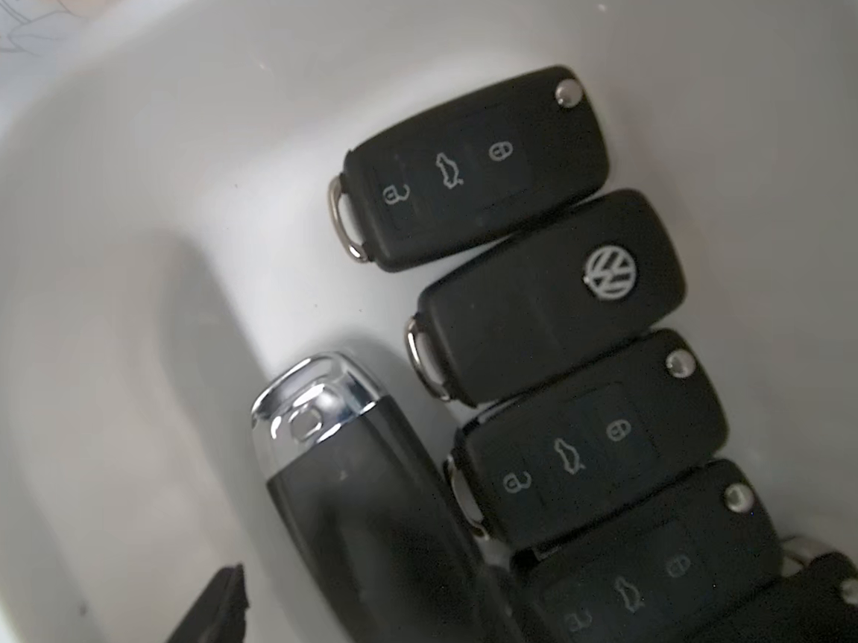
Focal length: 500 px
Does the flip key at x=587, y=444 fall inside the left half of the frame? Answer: no
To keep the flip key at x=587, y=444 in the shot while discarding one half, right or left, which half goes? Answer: left
